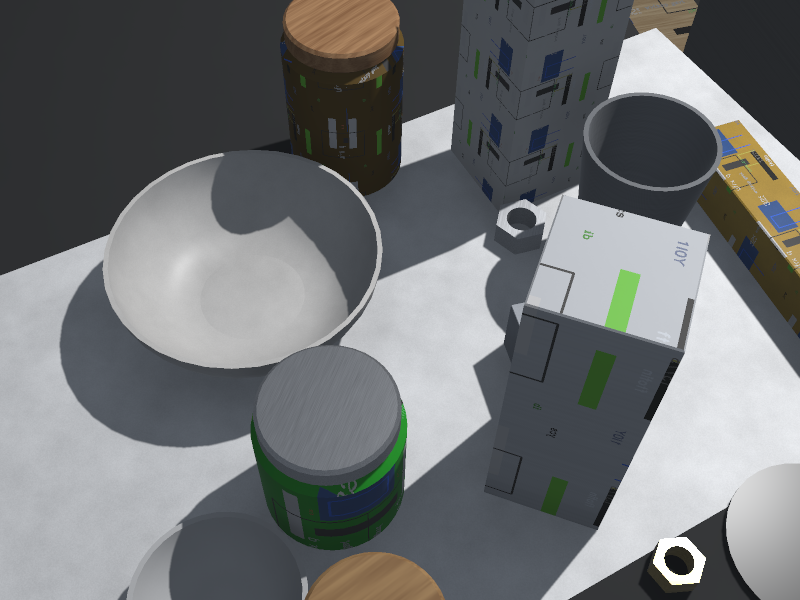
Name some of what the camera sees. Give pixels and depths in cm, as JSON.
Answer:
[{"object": "jar", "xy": [330, 446], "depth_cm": 45.5}]

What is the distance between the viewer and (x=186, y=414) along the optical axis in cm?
57.3

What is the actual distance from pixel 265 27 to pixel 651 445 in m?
0.465

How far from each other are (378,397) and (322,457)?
4.2 cm

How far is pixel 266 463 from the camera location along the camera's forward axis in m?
0.469

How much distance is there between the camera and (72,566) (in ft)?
1.698

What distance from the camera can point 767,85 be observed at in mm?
1101

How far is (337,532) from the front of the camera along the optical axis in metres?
0.499

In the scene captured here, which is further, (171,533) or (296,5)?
(296,5)

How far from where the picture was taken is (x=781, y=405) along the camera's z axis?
58.3cm

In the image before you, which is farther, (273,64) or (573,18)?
(273,64)

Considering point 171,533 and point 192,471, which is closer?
point 171,533

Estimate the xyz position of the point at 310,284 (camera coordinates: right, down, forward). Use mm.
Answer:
(-59, -10, 626)

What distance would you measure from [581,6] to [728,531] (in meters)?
0.311

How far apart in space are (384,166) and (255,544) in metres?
0.278

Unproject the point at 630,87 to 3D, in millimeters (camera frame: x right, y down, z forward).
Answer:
(183, -169, 749)

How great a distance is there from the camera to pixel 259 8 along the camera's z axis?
31.46 inches

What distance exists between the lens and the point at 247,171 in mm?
638
